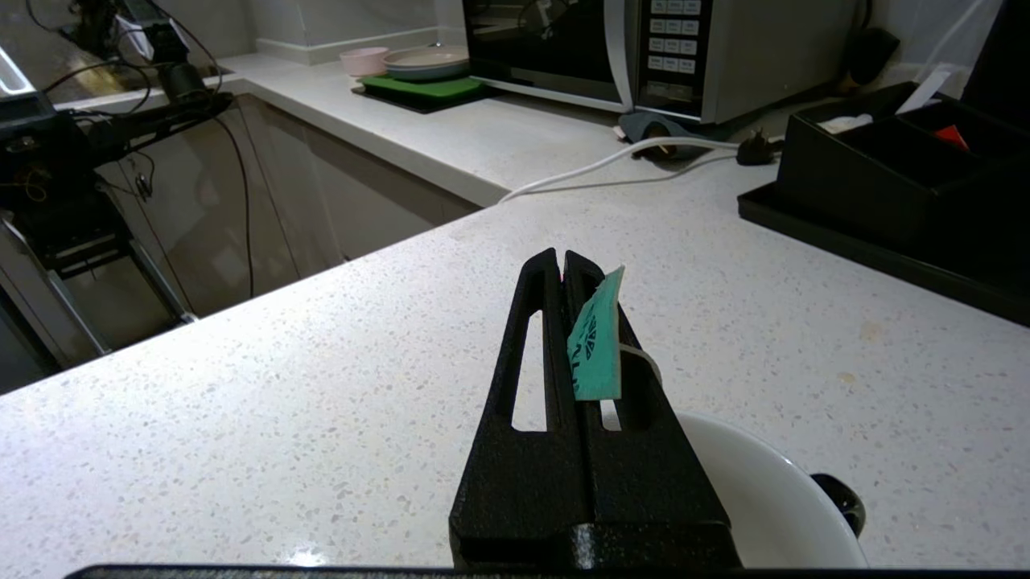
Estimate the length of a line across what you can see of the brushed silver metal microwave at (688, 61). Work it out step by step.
Actual size ≈ 55.8 cm
Opposite edges: (471, 61), (840, 61)
Size in pixels = 840 − 471 = 369 px
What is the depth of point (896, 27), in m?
0.706
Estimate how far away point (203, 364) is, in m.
0.358
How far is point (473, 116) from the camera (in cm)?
82.8
